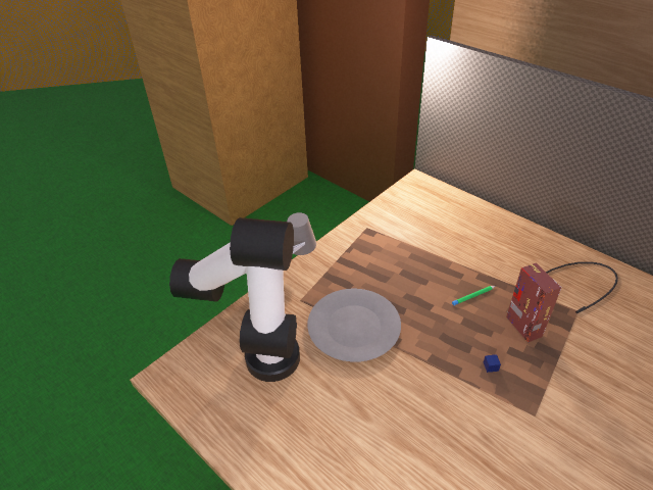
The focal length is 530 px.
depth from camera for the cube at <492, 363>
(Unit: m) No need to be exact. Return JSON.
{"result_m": 1.2}
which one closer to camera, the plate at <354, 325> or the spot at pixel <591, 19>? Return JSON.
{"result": "plate at <354, 325>"}
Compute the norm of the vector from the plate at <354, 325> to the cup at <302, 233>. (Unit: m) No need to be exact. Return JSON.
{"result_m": 0.3}
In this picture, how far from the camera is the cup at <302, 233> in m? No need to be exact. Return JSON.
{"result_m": 1.3}
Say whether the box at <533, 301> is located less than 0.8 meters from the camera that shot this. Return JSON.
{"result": false}
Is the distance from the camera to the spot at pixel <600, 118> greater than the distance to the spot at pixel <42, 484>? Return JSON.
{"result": false}
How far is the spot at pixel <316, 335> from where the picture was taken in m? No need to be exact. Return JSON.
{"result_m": 1.3}
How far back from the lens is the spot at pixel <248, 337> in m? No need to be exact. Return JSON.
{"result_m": 1.1}
